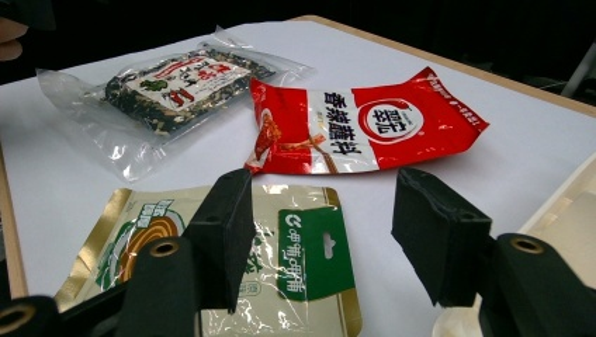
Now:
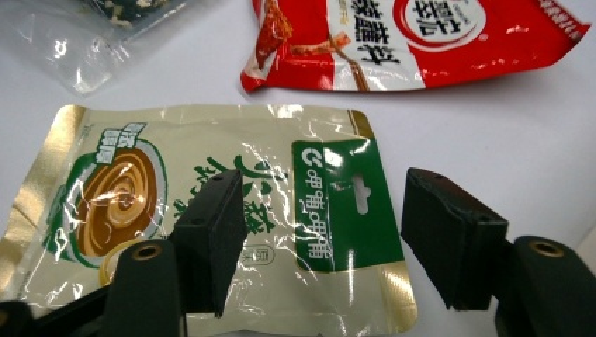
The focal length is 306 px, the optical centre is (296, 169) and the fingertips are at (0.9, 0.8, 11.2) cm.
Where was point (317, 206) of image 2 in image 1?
[295, 254]
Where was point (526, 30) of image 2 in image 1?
[450, 127]
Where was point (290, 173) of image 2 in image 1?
[275, 231]
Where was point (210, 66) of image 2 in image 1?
[222, 160]
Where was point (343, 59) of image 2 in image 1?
[318, 152]
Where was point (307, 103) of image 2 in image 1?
[291, 183]
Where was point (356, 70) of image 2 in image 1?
[328, 159]
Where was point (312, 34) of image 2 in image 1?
[296, 135]
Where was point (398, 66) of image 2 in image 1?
[360, 155]
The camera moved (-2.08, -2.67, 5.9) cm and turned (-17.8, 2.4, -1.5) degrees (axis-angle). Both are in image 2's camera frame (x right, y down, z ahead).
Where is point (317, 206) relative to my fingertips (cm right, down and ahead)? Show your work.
In image 1: (295, 254)
Lens distortion: small
With the camera's turn undone = (295, 254) rotated by (17.8, -2.4, 1.5) degrees = (281, 157)
Disparity in y = 157 − 206 = -49 px
Pixels from centre = 157 − 169 = -12 px
Depth = (focal length × move down − pixels from centre × move ahead) / disparity = (306 × (-2.67) − (-12) × 5.9) / (-49) = (-817.02 − (-70.8)) / (-49) = -746.22 / (-49) = 15.2 cm
Right of the camera = (x − centre x) × depth / focal length = (317 − 296) × 15.2 / 306 = 1.0 cm
Down from the camera = (y − centre y) × depth / focal length = (206 − 169) × 15.2 / 306 = 1.8 cm
From the fingertips = (right, down, depth) − fingertips = (1.0, 1.8, 15.2) − (0.9, 0.8, 11.2) = (0.1, 1.0, 4.0) cm
Between the fingers? no
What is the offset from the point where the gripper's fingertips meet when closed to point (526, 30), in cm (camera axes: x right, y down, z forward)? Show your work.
In image 1: (450, 127)
Lens distortion: small
With the camera's turn undone = (450, 127) rotated by (17.8, -2.4, 1.5) degrees = (450, 29)
Disparity in x = 450 − 526 = -76 px
Pixels from centre = 450 − 296 = 154 px
Depth = (focal length × move right − pixels from centre × move ahead) / disparity = (306 × (-2.08) − 154 × 5.9) / (-76) = (-636.48 − 908.6) / (-76) = -1545.08 / (-76) = 20.3 cm
Right of the camera ≈ 15.4 cm
Down from the camera ≈ -9.4 cm
From the fingertips = (right, down, depth) − fingertips = (15.4, -9.4, 20.3) − (0.9, 0.8, 11.2) = (14.5, -10.2, 9.1) cm
Between the fingers? no
